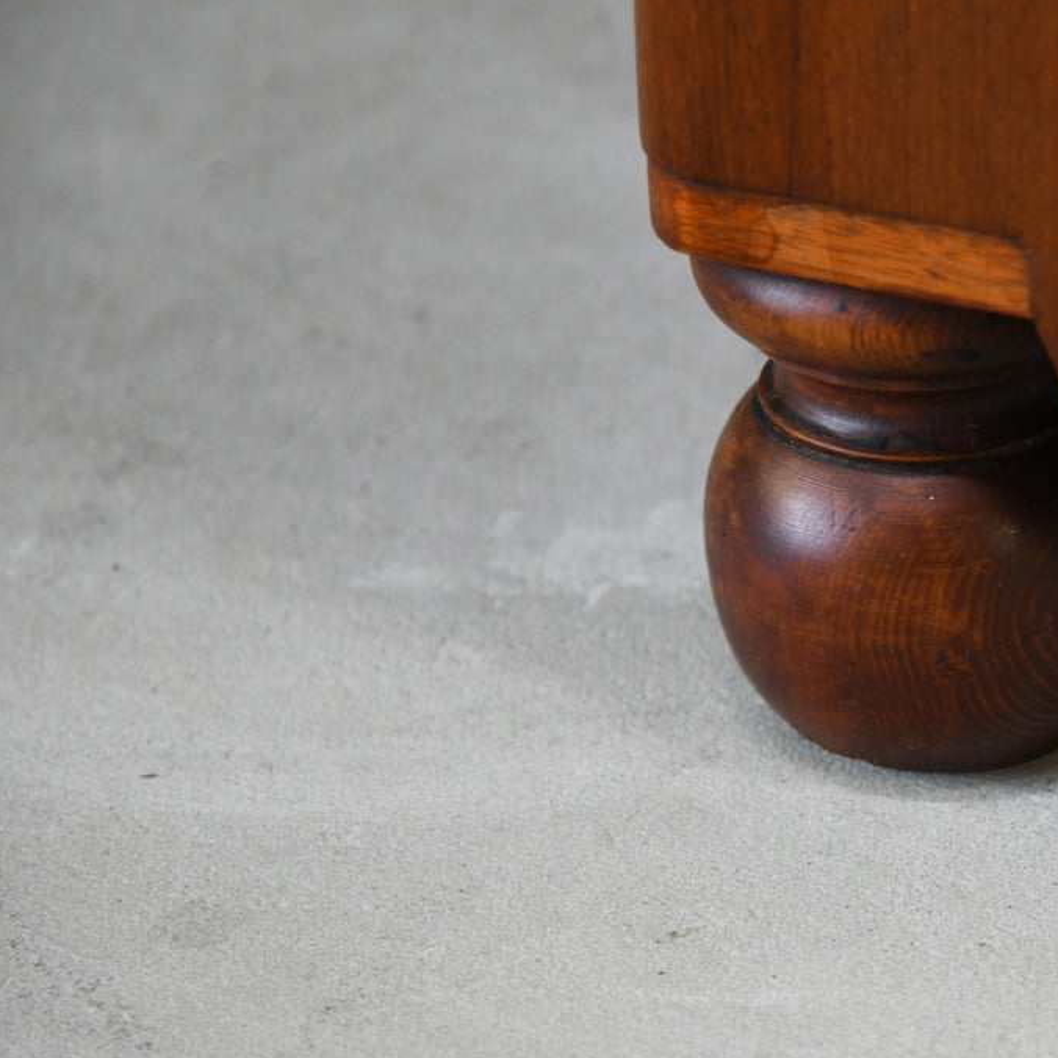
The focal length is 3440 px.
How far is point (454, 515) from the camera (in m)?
0.869
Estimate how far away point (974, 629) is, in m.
0.707
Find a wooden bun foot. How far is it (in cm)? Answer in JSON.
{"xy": [917, 528], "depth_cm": 70.2}
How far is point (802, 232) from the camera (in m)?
0.675
